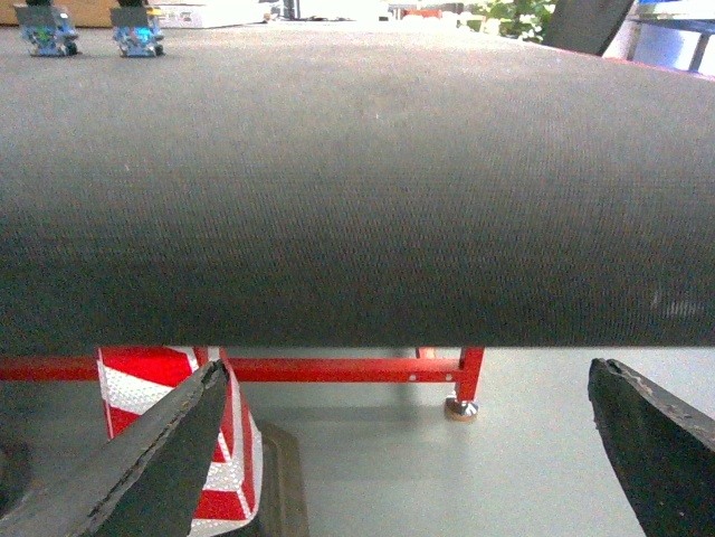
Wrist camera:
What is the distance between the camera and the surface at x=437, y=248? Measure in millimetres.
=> 150 mm
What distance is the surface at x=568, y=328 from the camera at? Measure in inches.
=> 6.3 in
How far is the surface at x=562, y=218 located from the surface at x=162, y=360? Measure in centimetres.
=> 55.4 cm
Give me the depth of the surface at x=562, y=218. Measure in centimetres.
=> 15.3 cm
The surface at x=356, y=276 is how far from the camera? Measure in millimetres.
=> 150 mm
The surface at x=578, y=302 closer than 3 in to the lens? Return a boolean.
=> false
